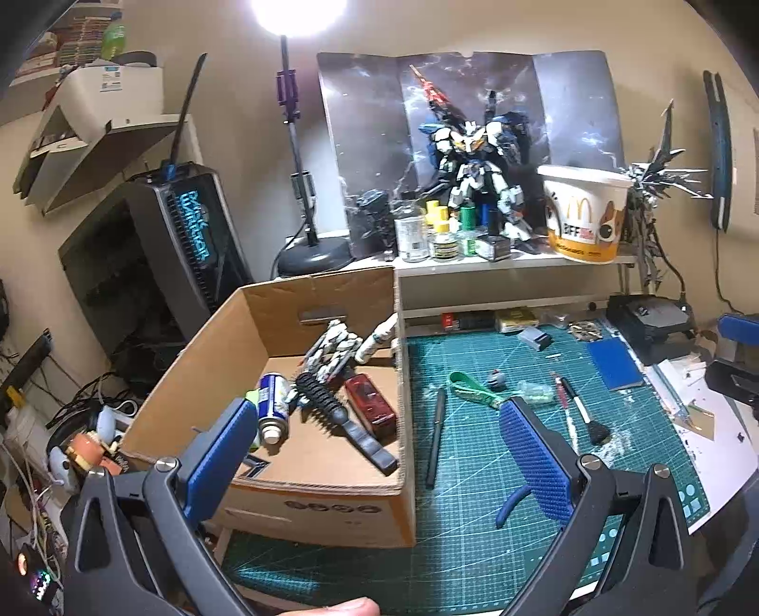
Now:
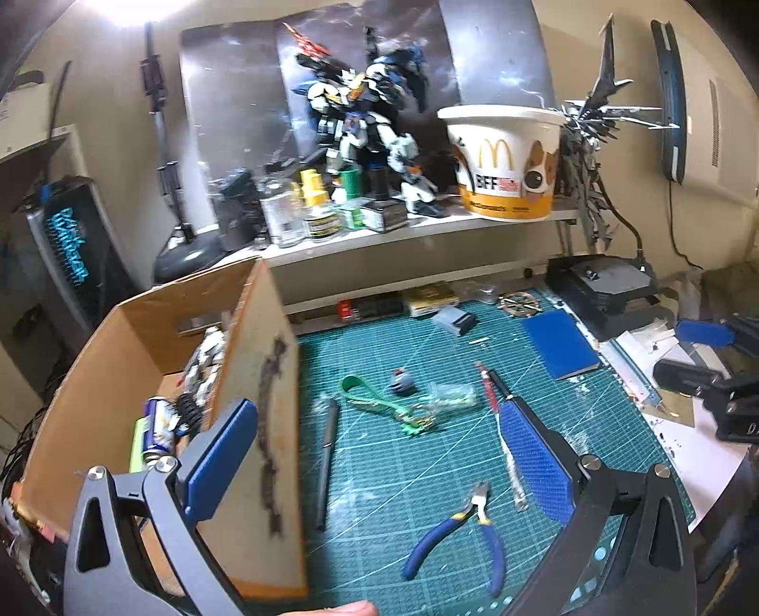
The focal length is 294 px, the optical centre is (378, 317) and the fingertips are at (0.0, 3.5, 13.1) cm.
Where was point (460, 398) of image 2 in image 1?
[540, 395]
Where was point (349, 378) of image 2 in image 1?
[455, 373]
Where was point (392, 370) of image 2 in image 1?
[488, 371]
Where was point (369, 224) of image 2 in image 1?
[481, 253]
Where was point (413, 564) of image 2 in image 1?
[503, 515]
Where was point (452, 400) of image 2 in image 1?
[534, 396]
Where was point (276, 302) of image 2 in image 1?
[400, 306]
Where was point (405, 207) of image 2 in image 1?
[509, 243]
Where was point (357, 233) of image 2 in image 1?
[471, 259]
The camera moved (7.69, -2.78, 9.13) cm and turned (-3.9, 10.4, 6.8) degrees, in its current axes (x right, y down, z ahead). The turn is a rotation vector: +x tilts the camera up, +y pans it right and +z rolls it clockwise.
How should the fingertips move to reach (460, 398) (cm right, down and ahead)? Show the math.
Match in image 1: (540, 395)
Lens distortion: too large to triangulate
Estimated depth ≈ 28.9 cm
Right of the camera ≈ 8.5 cm
Down from the camera ≈ 8.4 cm
From the fingertips = (right, down, depth) - fingertips = (8.5, 8.4, 28.9) - (0.0, 3.5, 13.1) = (8.5, 4.9, 15.8) cm
If I closed now, would that point be between the fingertips? no
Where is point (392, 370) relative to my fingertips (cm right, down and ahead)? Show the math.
Match in image 1: (488, 371)
Lens distortion: too large to triangulate
Estimated depth ≈ 36.0 cm
Right of the camera = (x - centre x) · depth / focal length = (392 - 378) · 36.0 / 294 = 1.7 cm
Down from the camera = (y - centre y) · depth / focal length = (370 - 317) · 36.0 / 294 = 6.5 cm
From the fingertips = (right, down, depth) - fingertips = (1.7, 6.5, 36.0) - (0.0, 3.5, 13.1) = (1.7, 3.0, 22.9) cm
If I closed now, would that point be between the fingertips? no
